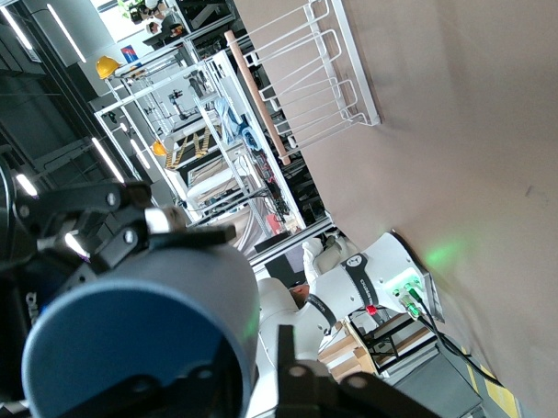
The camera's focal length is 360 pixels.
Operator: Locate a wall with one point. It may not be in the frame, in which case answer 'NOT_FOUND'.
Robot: (445, 130)
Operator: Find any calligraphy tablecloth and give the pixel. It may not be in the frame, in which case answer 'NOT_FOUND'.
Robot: NOT_FOUND
